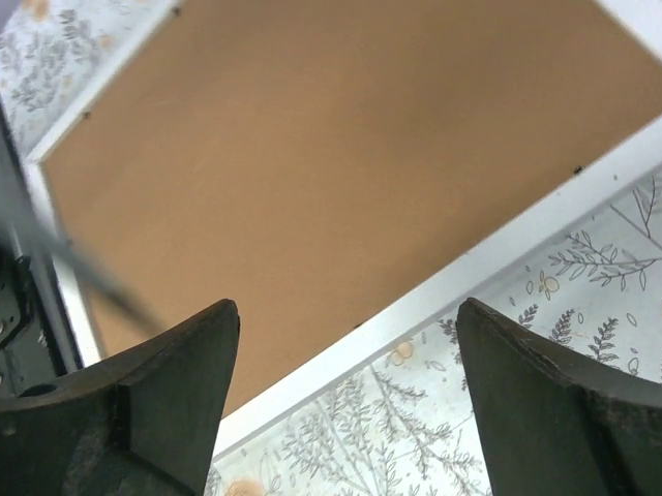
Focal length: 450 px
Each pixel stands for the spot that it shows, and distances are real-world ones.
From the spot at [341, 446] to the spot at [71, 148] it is 36.1 centimeters.
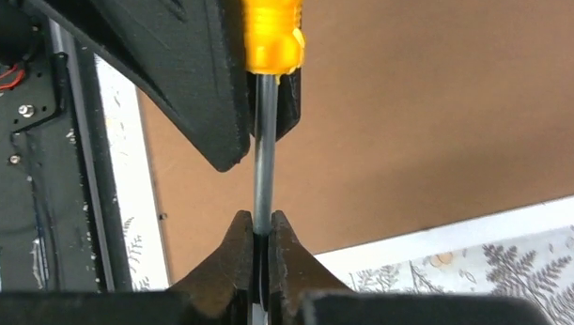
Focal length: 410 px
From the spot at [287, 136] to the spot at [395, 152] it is 8.4 centimeters.
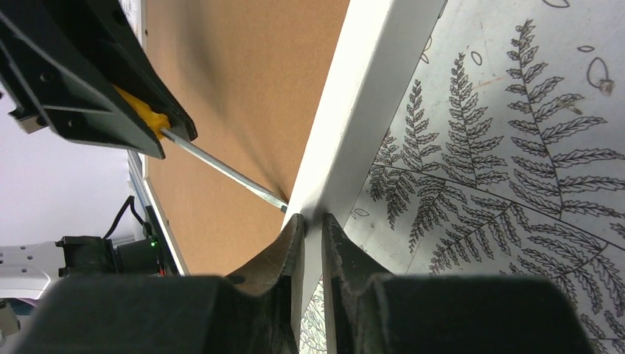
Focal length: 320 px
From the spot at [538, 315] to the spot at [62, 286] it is 4.9 centimeters.
